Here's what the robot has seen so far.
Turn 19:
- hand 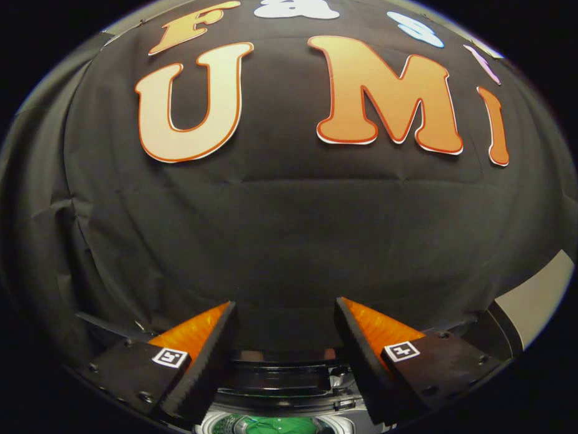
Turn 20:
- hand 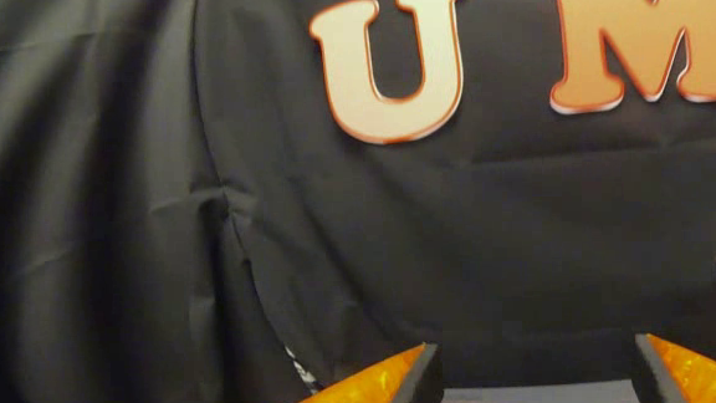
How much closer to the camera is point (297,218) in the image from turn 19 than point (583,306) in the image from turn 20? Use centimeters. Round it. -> 21 cm.
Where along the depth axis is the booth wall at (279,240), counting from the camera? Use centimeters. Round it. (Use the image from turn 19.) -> 43 cm.
